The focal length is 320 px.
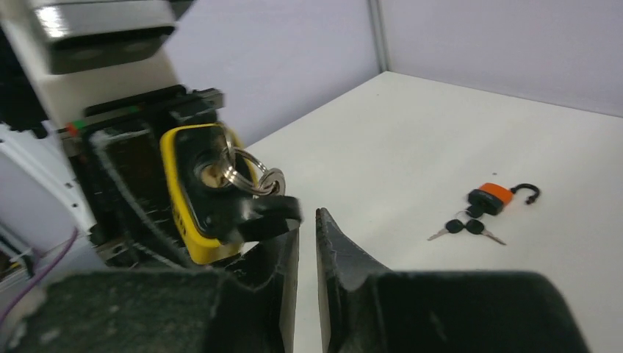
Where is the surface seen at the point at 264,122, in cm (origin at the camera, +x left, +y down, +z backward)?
(12.3, -14.9, -85.7)

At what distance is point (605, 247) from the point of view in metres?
0.36

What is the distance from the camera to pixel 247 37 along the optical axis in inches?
29.38

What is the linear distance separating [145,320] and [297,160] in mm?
673

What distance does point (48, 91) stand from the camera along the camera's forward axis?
124mm

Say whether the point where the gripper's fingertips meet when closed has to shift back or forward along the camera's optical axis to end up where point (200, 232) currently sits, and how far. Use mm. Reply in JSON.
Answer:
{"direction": "back", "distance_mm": 41}

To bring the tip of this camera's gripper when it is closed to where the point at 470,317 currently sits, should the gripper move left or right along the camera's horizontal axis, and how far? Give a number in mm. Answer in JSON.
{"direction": "right", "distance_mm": 18}

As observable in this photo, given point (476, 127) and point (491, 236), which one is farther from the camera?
point (476, 127)

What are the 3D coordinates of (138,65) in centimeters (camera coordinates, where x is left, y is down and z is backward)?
(7.8, -5.1, -14.4)

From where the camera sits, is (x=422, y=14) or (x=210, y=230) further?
(x=422, y=14)

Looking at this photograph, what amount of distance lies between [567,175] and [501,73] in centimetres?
31.3

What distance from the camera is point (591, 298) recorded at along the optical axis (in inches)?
12.94

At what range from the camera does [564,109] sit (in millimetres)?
575

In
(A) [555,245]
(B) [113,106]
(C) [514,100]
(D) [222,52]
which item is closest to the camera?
(B) [113,106]

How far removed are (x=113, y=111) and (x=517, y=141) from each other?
1.981 ft

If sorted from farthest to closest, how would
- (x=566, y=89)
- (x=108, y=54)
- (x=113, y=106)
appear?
(x=566, y=89) > (x=113, y=106) > (x=108, y=54)

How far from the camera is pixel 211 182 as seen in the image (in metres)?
0.11

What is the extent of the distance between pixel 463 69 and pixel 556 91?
8.06 inches

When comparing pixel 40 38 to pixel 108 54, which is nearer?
pixel 40 38

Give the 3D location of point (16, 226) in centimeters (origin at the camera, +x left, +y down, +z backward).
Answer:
(61.1, 10.1, -65.7)

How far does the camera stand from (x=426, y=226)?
1.513ft

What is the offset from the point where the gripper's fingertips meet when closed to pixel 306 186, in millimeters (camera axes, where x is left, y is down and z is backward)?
(5, 0, -469)

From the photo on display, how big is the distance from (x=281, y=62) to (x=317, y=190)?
1.288 feet

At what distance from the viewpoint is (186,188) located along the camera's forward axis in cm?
11.3

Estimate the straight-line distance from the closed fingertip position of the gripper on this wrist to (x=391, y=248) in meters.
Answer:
0.33

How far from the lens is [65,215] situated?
2.290 feet

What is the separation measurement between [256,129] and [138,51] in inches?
28.88
